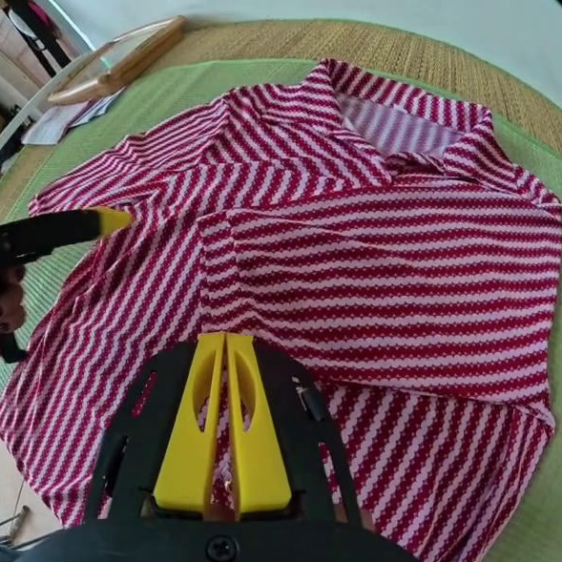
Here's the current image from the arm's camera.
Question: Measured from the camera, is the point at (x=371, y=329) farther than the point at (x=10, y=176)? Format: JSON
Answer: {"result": false}

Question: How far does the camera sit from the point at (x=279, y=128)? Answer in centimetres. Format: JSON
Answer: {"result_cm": 34.5}

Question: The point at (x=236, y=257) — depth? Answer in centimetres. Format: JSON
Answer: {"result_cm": 26.8}

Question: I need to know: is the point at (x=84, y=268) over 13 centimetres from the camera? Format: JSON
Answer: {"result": true}

